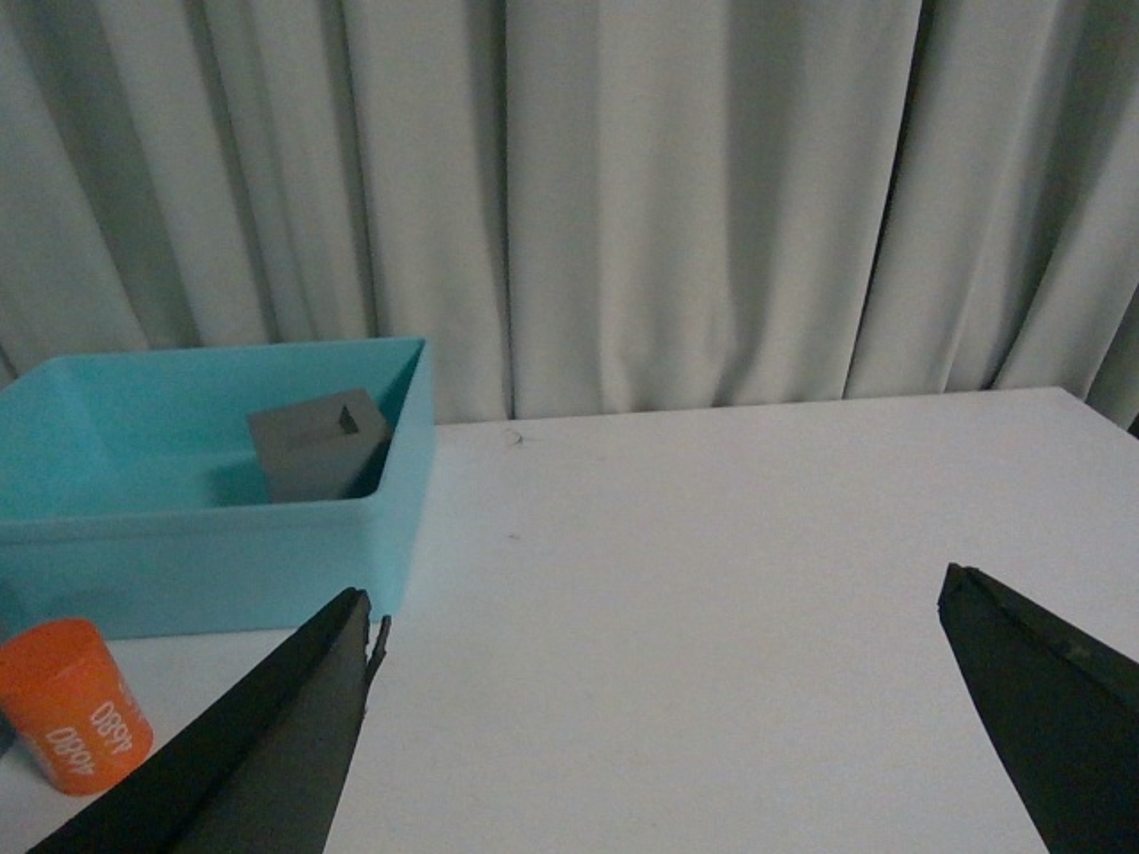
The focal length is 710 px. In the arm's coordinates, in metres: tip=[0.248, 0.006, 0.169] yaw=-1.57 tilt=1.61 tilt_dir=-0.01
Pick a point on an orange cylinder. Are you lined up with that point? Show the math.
Orange cylinder: at (68, 703)
Going straight down, the gripper lands: below the image
Gap right in the image ≈ -0.251 m
Gap up in the image ≈ 0.157 m
Image right, in the arm's axes = (cos(yaw), sin(yaw)) = (cos(-1.57), sin(-1.57)) = (0.001, -1.000)
Image up, in the arm's axes = (-sin(yaw), cos(yaw)) = (1.000, 0.001)
Move = gap right × image right + gap up × image up = -0.251 × (0.001, -1.000) + 0.157 × (1.000, 0.001) = (0.157, 0.251) m
Goal = tip + move = (0.248, 0.006) + (0.157, 0.251) = (0.405, 0.257) m
Length of the move = √(0.157² + 0.251²) = 0.296 m
Lined up (within 0.02 m)? 0.296 ≥ 0.02, so no
